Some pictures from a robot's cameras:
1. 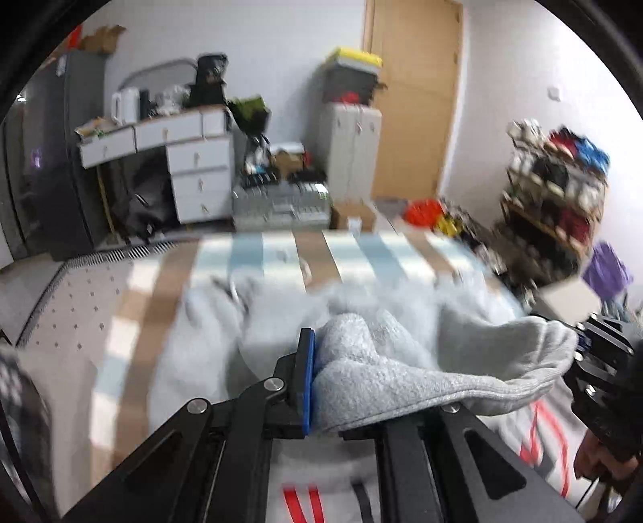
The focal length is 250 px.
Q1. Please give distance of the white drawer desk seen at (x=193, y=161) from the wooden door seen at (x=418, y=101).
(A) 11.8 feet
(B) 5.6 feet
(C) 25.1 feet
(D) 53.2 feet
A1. B

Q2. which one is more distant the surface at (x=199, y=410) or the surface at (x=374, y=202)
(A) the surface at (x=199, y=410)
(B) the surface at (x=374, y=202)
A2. B

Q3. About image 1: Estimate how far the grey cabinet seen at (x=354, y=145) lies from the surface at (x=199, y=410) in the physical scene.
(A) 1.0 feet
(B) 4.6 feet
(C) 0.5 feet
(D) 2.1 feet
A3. B

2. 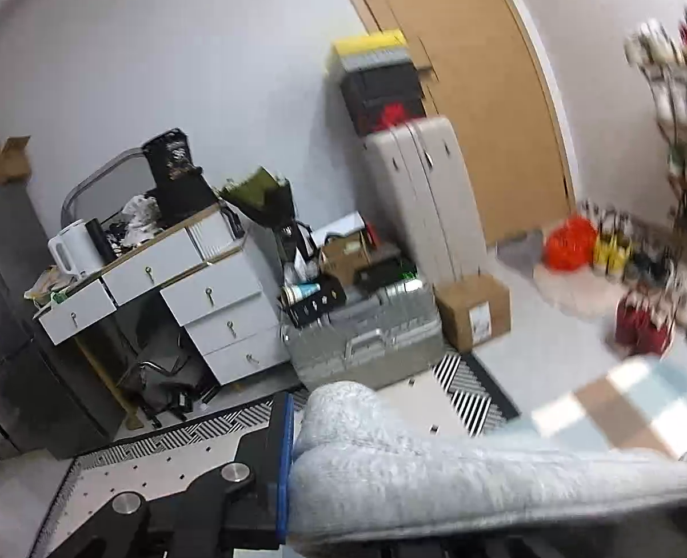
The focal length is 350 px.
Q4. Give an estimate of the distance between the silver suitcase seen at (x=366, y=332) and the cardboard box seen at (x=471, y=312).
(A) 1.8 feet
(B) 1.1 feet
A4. B

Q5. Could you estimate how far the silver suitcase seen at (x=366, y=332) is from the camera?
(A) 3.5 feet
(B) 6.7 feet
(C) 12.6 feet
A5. A

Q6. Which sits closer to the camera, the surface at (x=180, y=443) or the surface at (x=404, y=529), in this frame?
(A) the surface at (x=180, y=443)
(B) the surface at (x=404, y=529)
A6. B

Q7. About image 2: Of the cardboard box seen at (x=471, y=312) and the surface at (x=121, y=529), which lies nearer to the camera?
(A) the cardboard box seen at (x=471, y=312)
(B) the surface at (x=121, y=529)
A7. B

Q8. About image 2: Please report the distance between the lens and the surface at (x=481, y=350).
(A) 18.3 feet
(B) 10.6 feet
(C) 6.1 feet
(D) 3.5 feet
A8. D

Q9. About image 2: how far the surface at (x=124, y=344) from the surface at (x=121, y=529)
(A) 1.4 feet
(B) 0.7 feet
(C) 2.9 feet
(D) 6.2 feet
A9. D

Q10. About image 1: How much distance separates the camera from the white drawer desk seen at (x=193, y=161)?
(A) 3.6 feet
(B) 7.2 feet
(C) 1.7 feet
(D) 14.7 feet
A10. A

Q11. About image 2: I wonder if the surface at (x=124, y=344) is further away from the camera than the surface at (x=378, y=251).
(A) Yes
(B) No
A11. A

